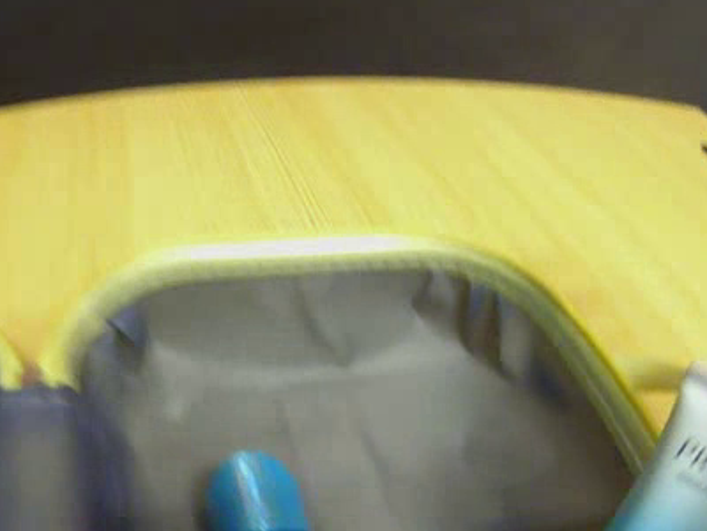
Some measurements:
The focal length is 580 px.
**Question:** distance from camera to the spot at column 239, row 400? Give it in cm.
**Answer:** 25 cm

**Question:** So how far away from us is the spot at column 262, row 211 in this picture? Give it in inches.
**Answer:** 15 in

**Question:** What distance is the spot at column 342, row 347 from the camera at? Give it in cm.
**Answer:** 27 cm

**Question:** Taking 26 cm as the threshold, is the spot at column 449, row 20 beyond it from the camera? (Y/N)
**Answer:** Y

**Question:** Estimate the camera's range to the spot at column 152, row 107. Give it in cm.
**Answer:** 47 cm

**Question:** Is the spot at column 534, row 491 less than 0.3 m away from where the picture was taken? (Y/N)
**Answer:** Y

